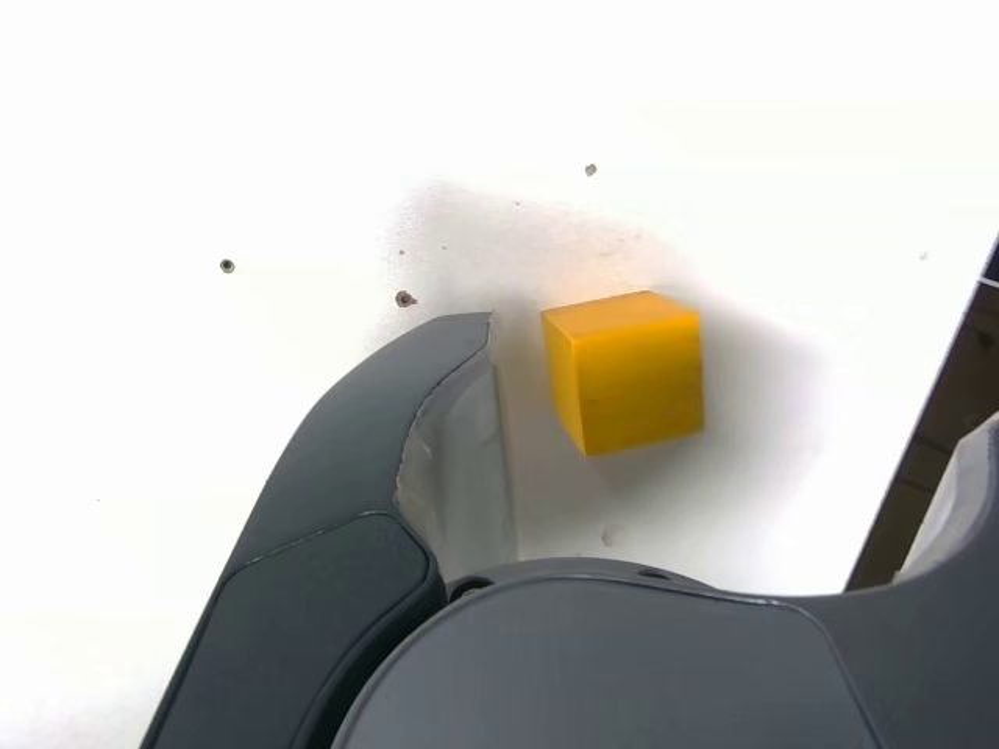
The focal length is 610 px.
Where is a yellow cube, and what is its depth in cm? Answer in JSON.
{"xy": [625, 370], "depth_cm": 18.8}
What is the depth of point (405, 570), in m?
0.069
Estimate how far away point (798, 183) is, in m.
0.214
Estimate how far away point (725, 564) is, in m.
0.261
